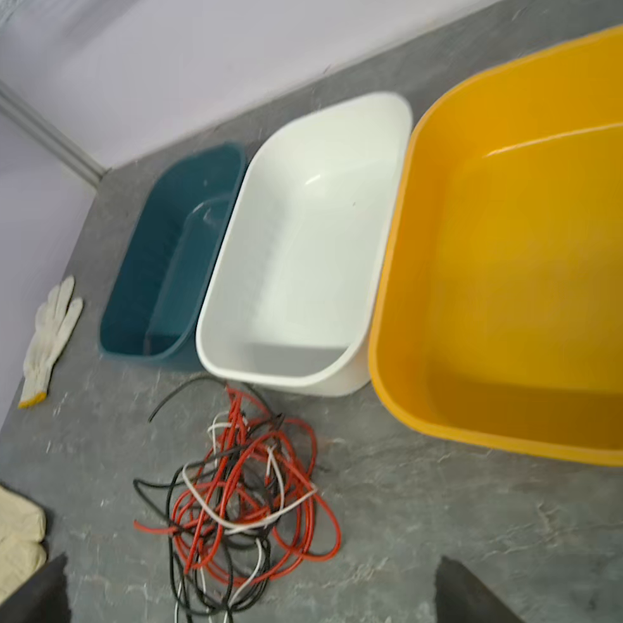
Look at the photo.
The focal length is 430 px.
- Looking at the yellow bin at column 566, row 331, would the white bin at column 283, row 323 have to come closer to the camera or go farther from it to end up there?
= closer
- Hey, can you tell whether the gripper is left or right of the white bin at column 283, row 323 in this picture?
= left
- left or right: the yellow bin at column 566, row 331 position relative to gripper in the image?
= right
